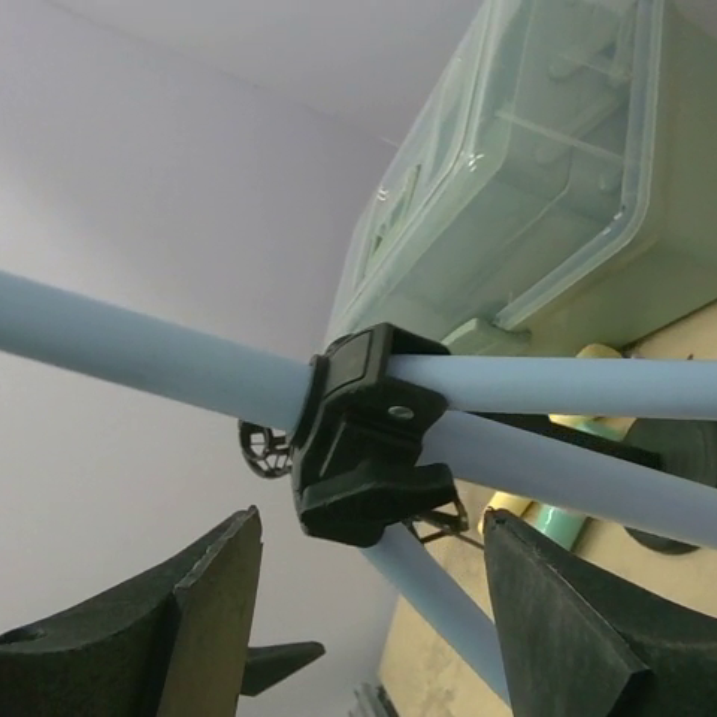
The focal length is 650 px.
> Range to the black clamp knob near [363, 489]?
approximately 14.4 cm
